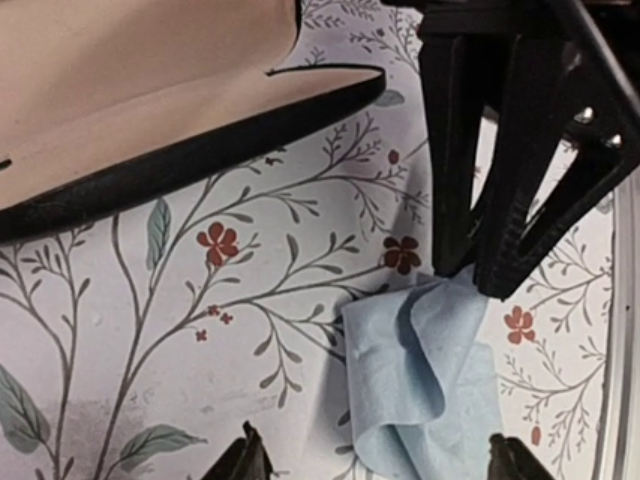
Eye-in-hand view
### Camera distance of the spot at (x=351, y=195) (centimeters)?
Approximately 20.8 cm.

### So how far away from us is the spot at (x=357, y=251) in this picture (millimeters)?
Around 197 mm.

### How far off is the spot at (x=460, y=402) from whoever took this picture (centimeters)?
I'd estimate 17.8 cm.

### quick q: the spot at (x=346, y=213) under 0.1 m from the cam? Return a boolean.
False

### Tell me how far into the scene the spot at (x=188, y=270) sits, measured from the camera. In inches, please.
Estimated at 6.7 in.

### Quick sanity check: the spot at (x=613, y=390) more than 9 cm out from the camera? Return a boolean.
True

